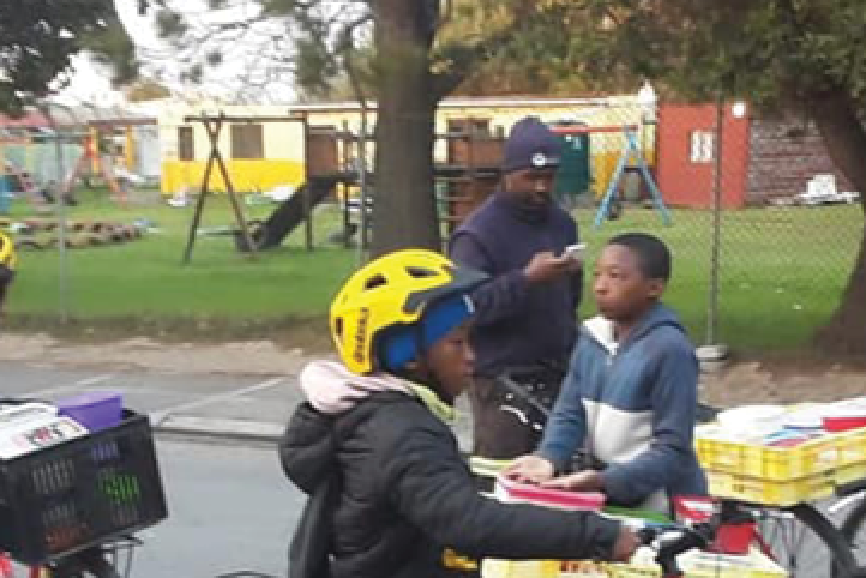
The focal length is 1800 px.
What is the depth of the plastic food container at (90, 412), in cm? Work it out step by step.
Edges: (59, 413), (124, 401)
Actual span ≈ 20.5 cm
Span in pixels = √((124 - 59)² + (413 - 401)²) = 66 px
Depth = focal length · actual span / span in pixels = 1800 · 20.5 / 66 = 559.1 cm
